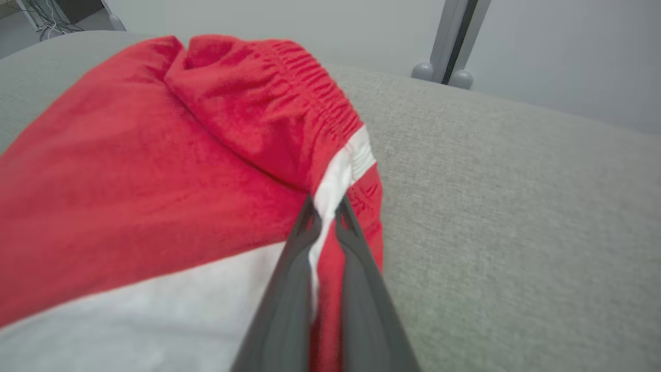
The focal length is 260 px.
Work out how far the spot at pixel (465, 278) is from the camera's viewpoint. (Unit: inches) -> 4.4 in
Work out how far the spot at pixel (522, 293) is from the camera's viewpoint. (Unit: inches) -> 4.2 in
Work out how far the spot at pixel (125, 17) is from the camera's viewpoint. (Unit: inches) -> 30.5 in
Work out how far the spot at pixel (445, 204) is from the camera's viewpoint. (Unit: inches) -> 5.4 in
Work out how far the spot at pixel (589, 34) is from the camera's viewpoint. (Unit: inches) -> 13.7 in
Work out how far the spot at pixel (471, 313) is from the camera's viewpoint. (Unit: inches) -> 4.1 in
